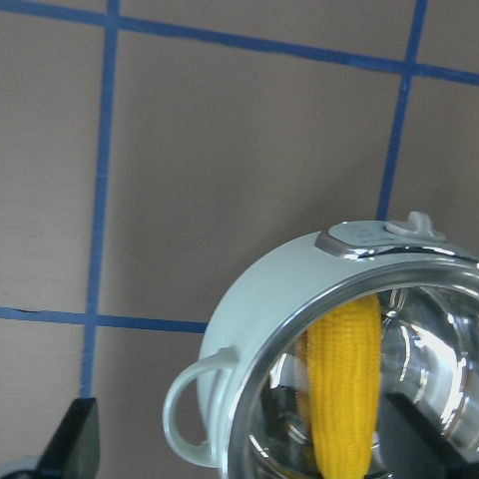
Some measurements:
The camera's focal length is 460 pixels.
<question>how far to strafe and how far to raise or lower to aim at the pot seen at (x=276, y=289)
A: 0.034 meters to the right; 0.016 meters up
B: 0.034 meters to the left; 0.016 meters up</question>
<answer>A</answer>
<question>Approach-axis distance from fingertips to the corn seen at (x=346, y=379), please.
A: 0.041 meters
B: 0.079 meters
C: 0.021 meters
D: 0.152 meters</question>
<answer>D</answer>
<question>I need to center on the corn seen at (x=346, y=379). Shift left or right?
A: left
B: right</question>
<answer>B</answer>
<question>What's the depth of the pot seen at (x=276, y=289) in this frame?
A: 0.276 meters
B: 0.484 meters
C: 0.850 meters
D: 1.492 meters</question>
<answer>A</answer>
